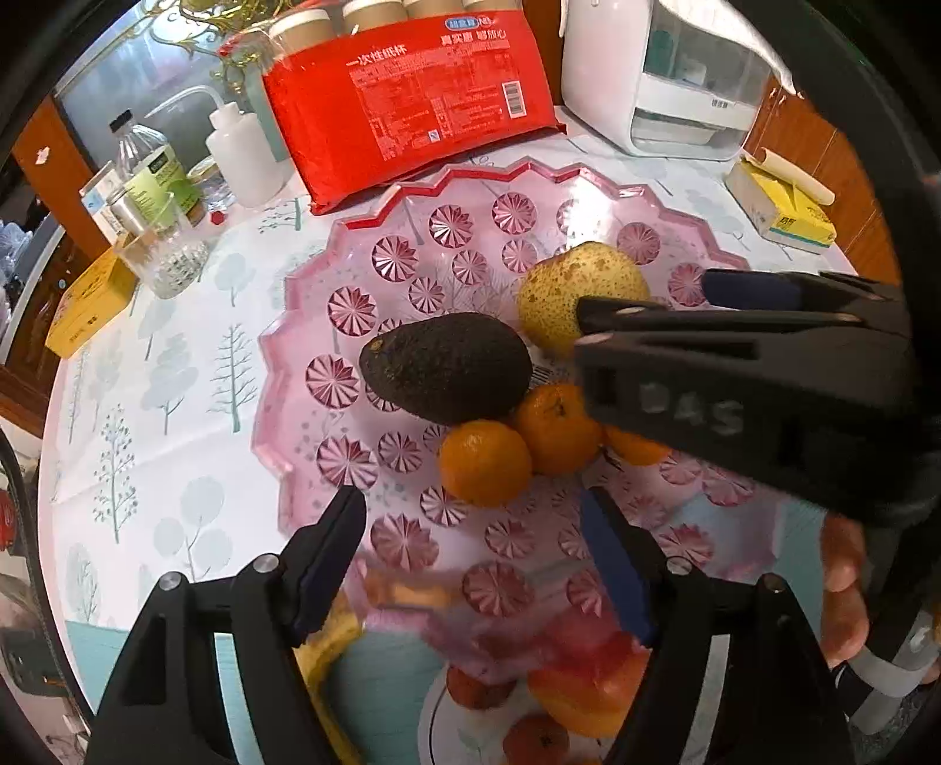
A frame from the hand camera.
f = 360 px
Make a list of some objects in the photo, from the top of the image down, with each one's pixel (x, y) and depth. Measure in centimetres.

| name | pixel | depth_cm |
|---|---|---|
| dark avocado | [453, 368] | 15.4 |
| pink plastic fruit tray | [434, 565] | 13.2 |
| yellow banana | [314, 658] | 12.8 |

